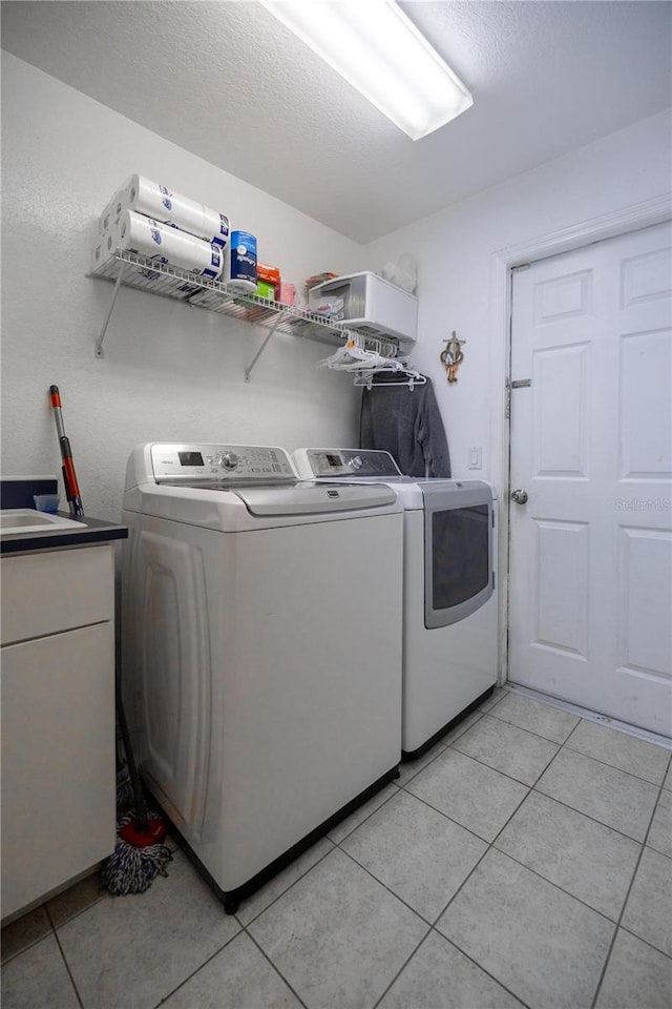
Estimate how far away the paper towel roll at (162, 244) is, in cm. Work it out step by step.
Endpoints: (105, 233), (223, 267)
Physical span ~ 39.6 cm
Span in pixels = sqrt((223 - 105)**2 + (267 - 233)**2) = 123 px
Focal length ~ 440 px
Distance = focal length * physical span / span in pixels = 440 * 39.6 / 123 = 141.7 cm
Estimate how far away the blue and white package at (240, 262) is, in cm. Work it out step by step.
Endpoints: (243, 231), (240, 294)
Physical span ~ 23.7 cm
Span in pixels = sqrt((243 - 240)**2 + (294 - 231)**2) = 63 px
Distance = focal length * physical span / span in pixels = 440 * 23.7 / 63 = 165.5 cm
